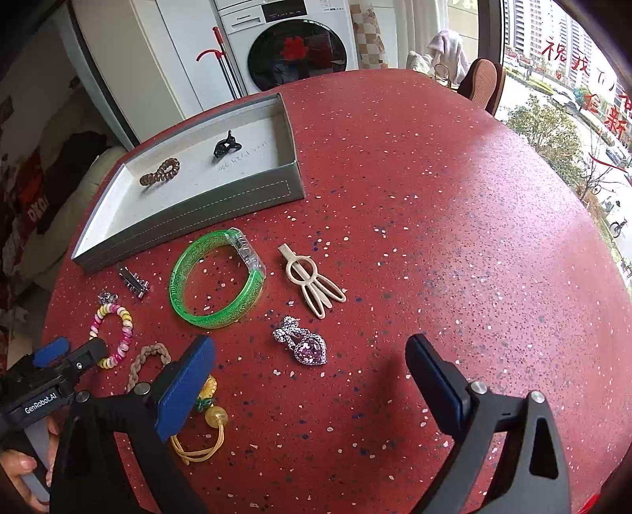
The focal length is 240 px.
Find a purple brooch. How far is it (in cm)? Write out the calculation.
Position in the image: (308, 346)
Edges: (281, 326), (325, 362)
Size in the image = √((325 − 281)² + (362 − 326)²) = 57 px
Physical size ≈ 3.1 cm
Depth = focal length × physical size / size in the image = 240 × 3.1 / 57 = 13.1 cm
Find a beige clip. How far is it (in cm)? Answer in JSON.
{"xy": [312, 284], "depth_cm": 15.0}
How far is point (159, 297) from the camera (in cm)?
17.4
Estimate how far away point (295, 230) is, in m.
0.180
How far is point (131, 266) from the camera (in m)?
0.202
